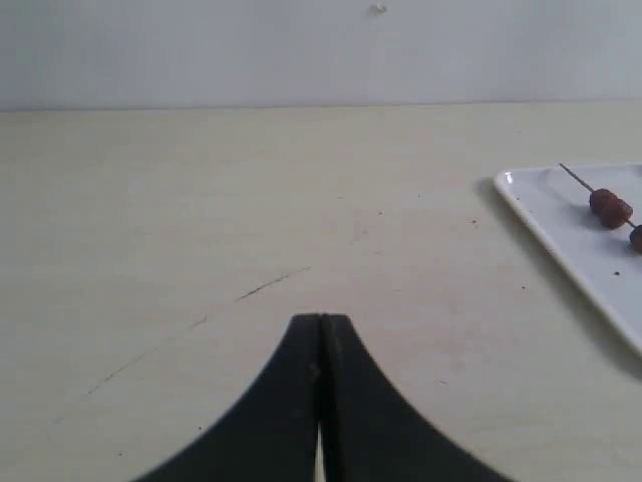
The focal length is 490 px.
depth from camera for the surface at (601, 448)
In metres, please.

0.278

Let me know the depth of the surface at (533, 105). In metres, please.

0.687

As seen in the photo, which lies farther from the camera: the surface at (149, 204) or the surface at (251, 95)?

surface at (251, 95)

